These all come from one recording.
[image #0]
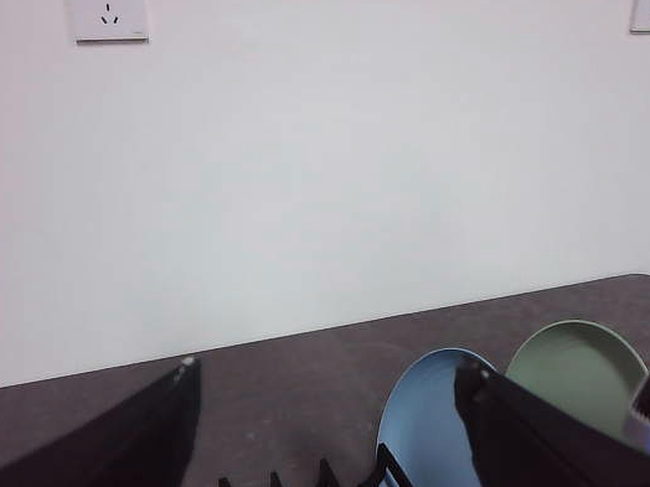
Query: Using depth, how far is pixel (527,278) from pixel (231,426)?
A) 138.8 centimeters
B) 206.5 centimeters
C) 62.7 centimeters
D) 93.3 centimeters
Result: C
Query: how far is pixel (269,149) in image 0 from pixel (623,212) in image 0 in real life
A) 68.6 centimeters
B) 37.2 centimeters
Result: A
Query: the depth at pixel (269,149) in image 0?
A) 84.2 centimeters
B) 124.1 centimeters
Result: A
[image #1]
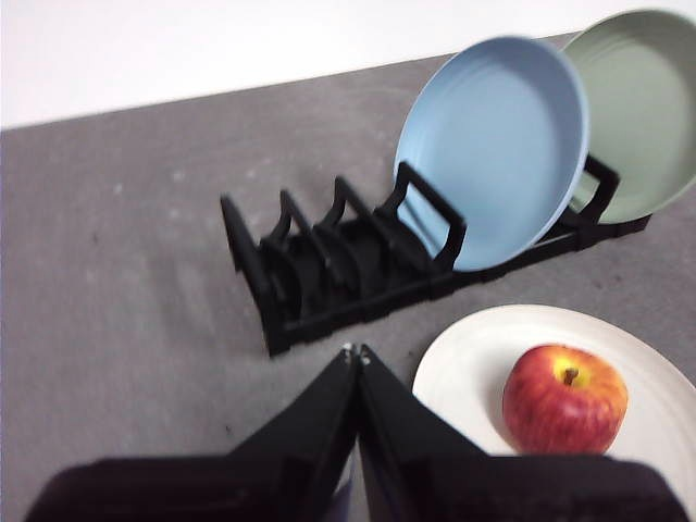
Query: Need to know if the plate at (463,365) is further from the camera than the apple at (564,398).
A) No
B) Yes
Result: B
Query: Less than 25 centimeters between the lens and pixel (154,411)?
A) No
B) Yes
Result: A
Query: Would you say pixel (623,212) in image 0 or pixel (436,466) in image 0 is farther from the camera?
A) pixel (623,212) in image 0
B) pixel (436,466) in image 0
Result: A
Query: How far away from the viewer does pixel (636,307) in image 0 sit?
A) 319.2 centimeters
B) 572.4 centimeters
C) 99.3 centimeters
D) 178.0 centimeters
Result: C
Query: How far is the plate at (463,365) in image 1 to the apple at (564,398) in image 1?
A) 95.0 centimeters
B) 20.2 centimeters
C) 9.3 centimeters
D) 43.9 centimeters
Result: C
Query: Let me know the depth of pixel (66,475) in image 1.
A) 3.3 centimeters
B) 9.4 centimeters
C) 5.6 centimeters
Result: C
